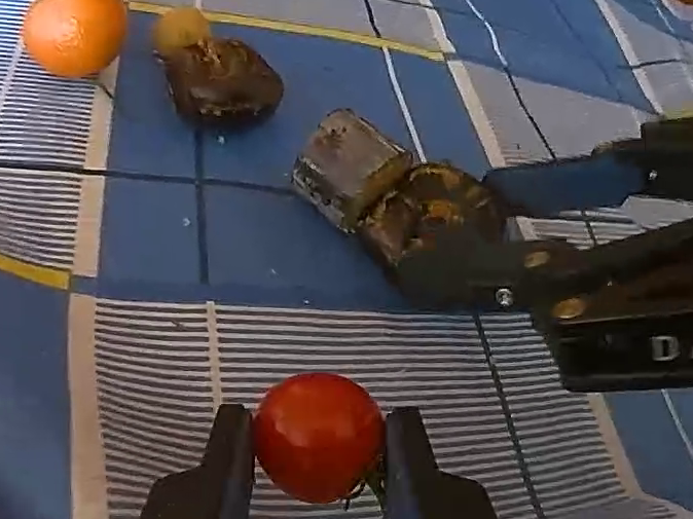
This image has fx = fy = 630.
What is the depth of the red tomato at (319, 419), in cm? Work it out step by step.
Physical size ≈ 2.5 cm
Edge pixels: (319, 372), (319, 504)
Size in the image = 504 − 372 = 132 px
Distance from the camera = focal length × physical size ÷ size in the image = 630 × 2.5 ÷ 132 = 11.9 cm
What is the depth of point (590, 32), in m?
0.411
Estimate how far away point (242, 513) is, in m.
0.094
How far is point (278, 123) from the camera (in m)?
0.251
